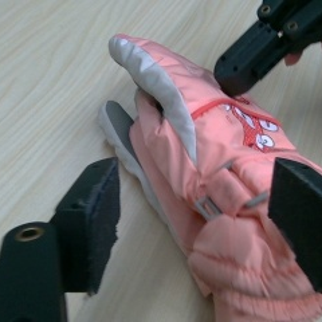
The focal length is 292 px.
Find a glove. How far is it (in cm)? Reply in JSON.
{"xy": [222, 134], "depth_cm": 17.1}
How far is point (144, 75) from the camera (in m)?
0.184
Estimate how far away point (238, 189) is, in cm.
15.5
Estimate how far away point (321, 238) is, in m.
0.065
